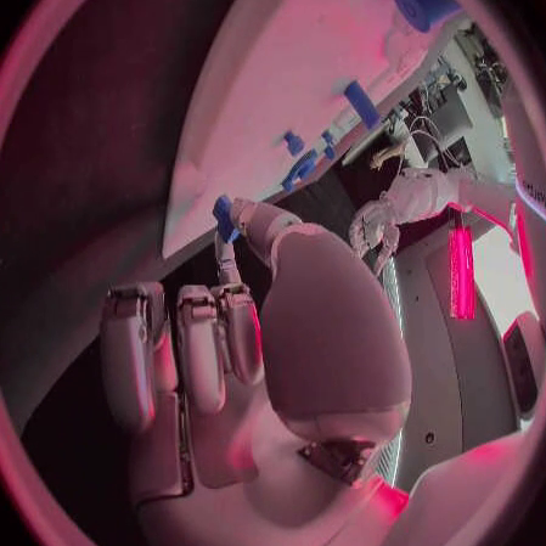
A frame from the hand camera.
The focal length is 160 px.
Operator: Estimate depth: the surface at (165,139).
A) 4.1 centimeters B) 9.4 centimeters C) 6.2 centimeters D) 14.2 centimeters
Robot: C
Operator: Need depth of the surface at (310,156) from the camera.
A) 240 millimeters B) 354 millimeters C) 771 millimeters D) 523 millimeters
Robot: A
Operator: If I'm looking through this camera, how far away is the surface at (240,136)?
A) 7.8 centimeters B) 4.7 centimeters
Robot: A
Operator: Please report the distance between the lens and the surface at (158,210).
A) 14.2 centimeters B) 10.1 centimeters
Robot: B
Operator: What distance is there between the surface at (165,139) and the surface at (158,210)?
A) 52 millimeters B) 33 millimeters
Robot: A
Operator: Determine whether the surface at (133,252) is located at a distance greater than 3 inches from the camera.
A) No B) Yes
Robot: B
